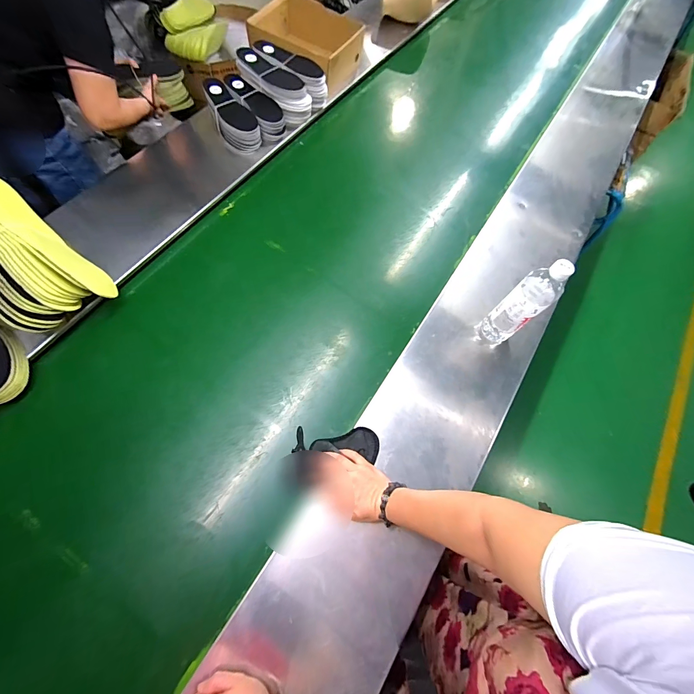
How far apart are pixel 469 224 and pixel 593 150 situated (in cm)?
47.2

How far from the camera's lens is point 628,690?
0.507ft

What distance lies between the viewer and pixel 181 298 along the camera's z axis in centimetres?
67.7

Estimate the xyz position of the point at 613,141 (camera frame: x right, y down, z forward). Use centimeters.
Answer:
(77.7, -59.8, 94.5)

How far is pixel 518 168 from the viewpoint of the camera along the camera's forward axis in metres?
0.956

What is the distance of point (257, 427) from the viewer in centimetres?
59.2

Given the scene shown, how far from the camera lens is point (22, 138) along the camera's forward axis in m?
0.743

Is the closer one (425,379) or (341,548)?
(341,548)

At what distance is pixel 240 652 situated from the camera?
0.469 metres

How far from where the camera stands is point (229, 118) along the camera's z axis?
2.604 ft

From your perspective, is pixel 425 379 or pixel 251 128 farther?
pixel 251 128

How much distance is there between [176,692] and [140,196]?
3.481ft

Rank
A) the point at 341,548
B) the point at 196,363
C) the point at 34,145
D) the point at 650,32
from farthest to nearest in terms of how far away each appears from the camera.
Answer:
the point at 650,32 > the point at 34,145 > the point at 196,363 > the point at 341,548

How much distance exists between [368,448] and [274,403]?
0.634 ft

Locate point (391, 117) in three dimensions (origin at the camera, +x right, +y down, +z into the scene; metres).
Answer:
(0.132, -0.677, 0.957)

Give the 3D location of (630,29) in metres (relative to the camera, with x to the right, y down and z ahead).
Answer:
(1.102, -1.235, 1.260)

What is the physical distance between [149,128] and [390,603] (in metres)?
1.773

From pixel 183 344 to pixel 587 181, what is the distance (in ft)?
3.730

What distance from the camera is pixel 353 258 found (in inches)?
30.56

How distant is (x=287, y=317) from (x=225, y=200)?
0.365 metres

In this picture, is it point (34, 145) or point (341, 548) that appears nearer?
point (341, 548)

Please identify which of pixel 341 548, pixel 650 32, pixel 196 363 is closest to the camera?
pixel 341 548

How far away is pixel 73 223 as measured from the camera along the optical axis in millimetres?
804
